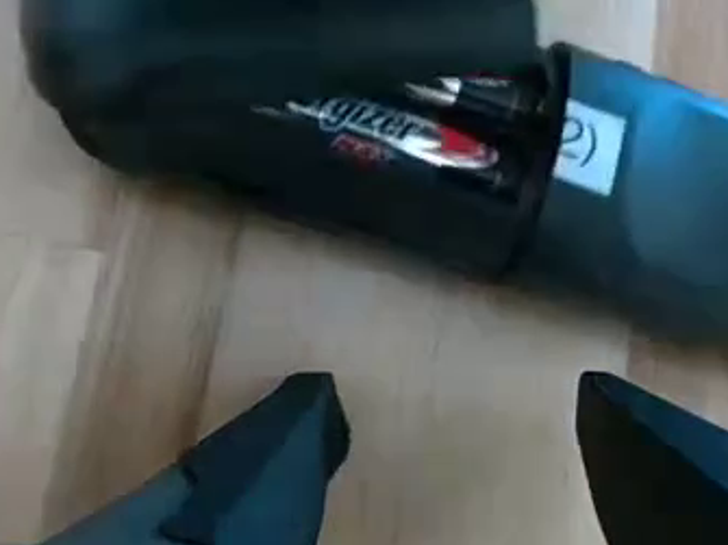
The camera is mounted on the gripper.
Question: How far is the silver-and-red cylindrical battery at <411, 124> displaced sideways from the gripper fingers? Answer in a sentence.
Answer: I'd say 0.8 centimeters to the left.

